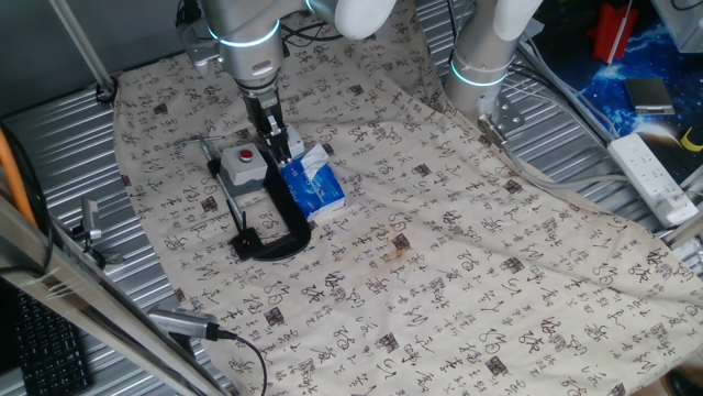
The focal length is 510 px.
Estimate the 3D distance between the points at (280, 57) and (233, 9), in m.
0.136
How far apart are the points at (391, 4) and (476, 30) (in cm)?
38.4
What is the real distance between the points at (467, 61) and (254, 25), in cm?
53.7
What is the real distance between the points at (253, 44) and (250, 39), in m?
0.014
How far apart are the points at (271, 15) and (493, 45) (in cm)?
49.9
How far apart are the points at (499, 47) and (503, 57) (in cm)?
3.7
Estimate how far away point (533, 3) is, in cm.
92.6
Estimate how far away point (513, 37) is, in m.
0.992
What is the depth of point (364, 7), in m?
0.632
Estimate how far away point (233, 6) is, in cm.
64.0
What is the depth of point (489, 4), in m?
0.921
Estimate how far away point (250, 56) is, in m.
0.721
